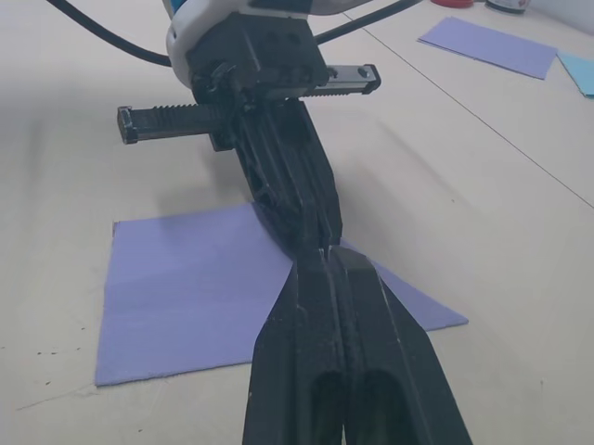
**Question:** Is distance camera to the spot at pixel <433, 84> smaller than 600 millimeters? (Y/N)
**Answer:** Y

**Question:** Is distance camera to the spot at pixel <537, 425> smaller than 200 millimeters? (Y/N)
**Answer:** Y

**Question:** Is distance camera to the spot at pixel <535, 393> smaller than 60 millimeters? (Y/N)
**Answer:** N

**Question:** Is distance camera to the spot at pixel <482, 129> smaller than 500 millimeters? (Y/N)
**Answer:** Y

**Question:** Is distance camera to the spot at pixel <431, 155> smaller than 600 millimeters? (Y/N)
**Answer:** Y

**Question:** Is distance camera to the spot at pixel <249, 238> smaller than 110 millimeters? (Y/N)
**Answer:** N

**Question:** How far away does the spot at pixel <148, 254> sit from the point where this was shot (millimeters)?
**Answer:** about 168 millimeters

